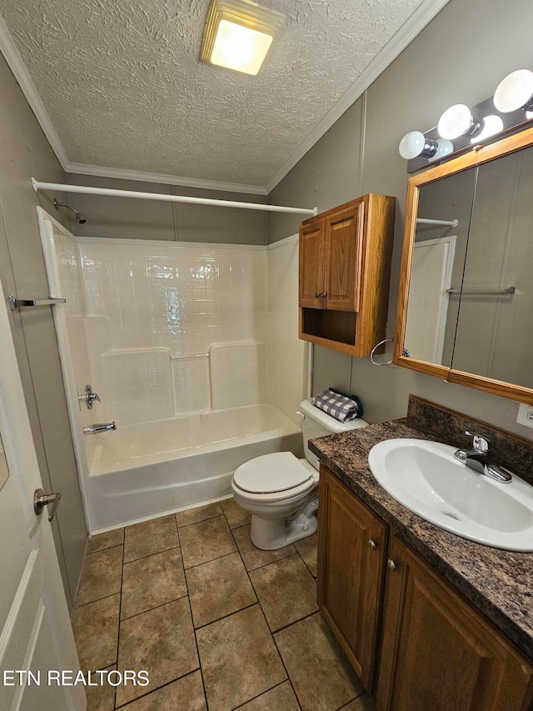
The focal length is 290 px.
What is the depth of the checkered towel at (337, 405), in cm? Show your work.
Edges: (312, 398), (361, 416)
Actual size ≈ 29.8 cm
Apparent size = √((361 − 312)² + (416 − 398)²) = 52 px
Depth = focal length × actual size ÷ apparent size = 290 × 29.8 ÷ 52 = 166.2 cm
